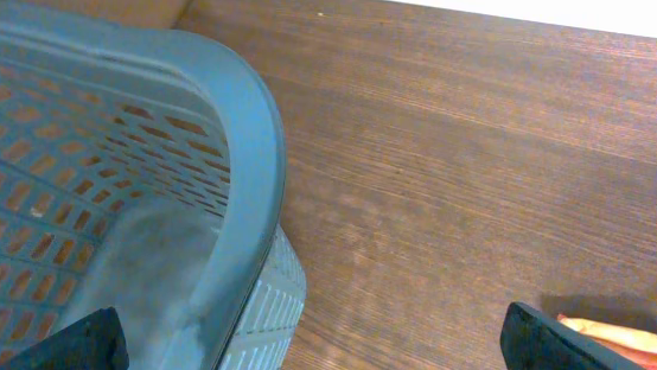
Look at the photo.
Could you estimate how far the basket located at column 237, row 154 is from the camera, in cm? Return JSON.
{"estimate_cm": 13.3}
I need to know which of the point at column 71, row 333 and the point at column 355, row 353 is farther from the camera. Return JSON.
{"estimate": "point at column 355, row 353"}
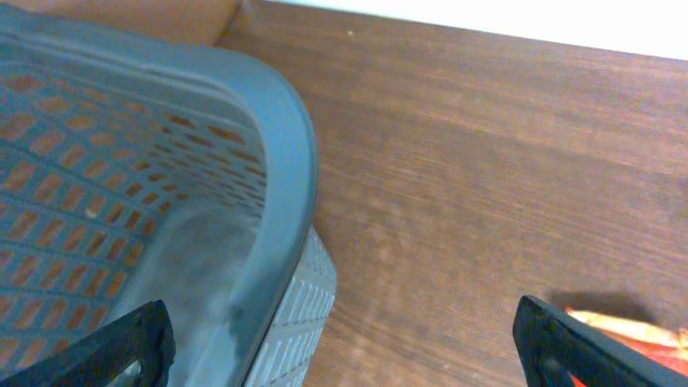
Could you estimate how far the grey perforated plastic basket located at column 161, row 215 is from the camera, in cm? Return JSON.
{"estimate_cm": 40.3}
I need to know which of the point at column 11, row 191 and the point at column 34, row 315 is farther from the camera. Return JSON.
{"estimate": "point at column 34, row 315"}
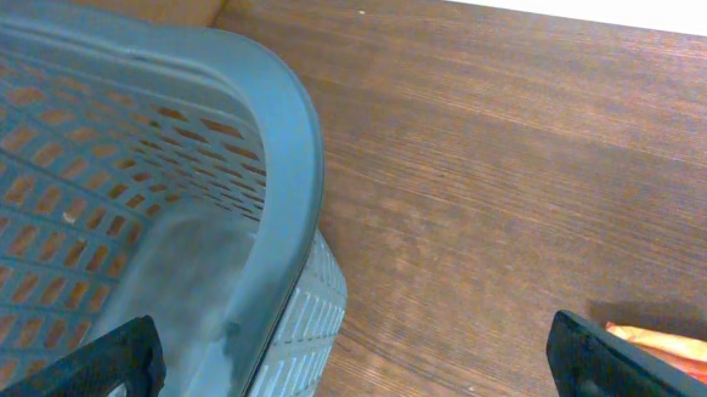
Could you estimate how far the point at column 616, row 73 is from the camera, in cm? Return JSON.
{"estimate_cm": 41.0}
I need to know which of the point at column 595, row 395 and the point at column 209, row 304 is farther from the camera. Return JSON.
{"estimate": "point at column 209, row 304"}
